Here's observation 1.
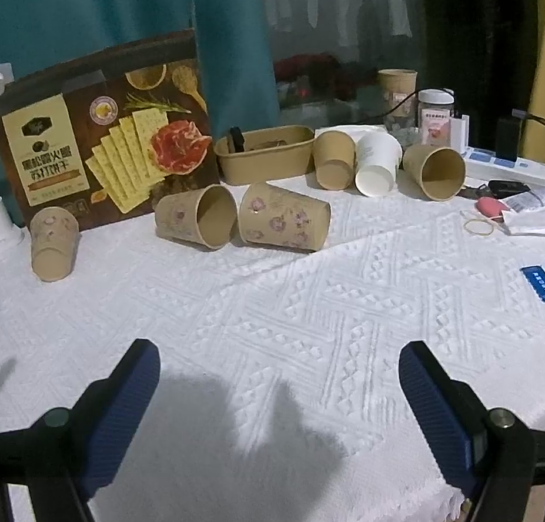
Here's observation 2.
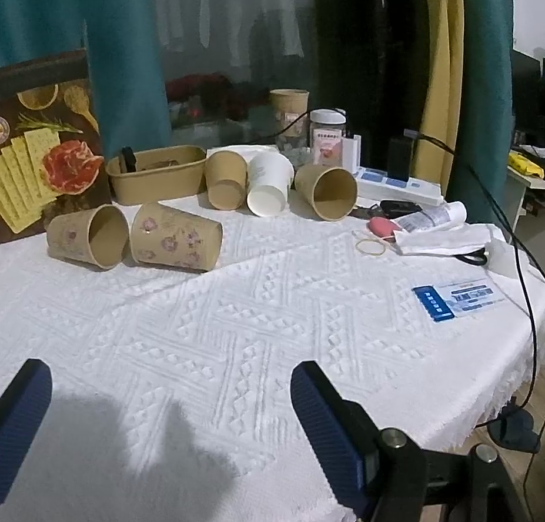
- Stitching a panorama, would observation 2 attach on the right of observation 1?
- Yes.
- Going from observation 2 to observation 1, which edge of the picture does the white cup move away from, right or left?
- Left.
